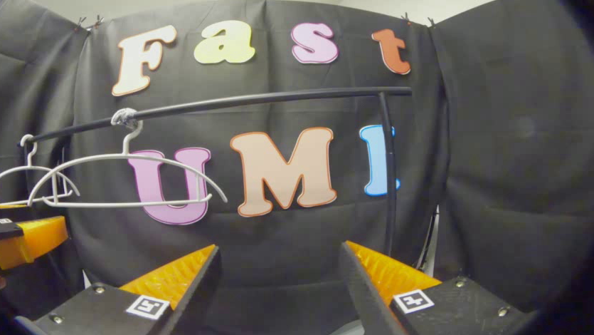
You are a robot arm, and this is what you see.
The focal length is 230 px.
**Find out if the rail at (247, 101) is farther than 31 inches from the camera
Yes or no?**
No.

**Report the depth value at the black upright pole at (391, 177).**
Roughly 14.1 inches.

**Can you tell how far the spot at pixel (180, 135) is from the camera?**
Roughly 26.5 inches.

